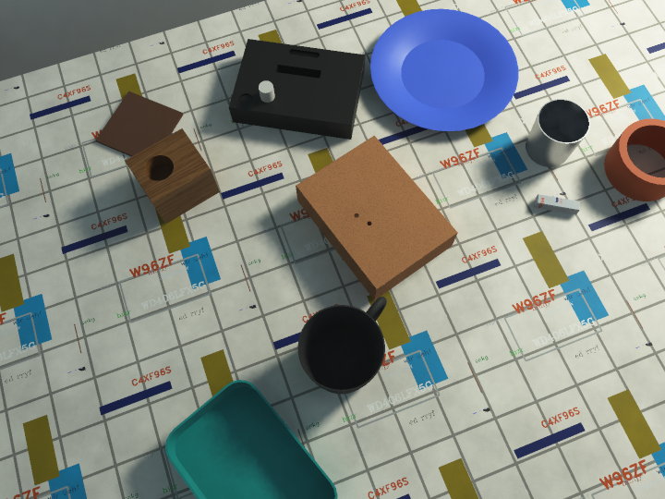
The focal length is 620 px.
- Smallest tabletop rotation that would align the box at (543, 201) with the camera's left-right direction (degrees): 11 deg
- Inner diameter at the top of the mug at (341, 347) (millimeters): 91 millimeters
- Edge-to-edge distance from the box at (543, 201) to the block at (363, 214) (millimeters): 123 millimeters
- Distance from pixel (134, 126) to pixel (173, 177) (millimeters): 149 millimeters
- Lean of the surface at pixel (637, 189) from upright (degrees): 0 deg
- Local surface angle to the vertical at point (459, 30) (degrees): 72 deg
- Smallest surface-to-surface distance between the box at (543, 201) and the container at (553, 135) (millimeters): 49 millimeters
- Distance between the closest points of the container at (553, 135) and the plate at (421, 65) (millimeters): 46 millimeters
